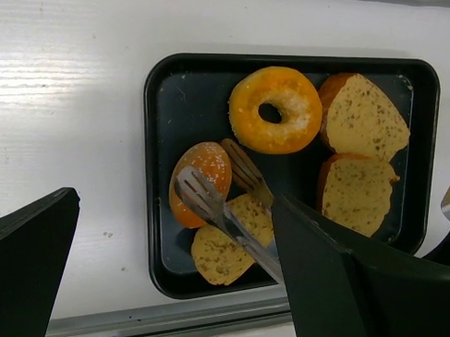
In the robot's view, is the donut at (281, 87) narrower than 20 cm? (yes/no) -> Yes
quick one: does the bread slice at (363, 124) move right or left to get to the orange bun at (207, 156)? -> Left
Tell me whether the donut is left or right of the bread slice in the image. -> Left
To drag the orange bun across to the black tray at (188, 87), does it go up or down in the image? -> Up
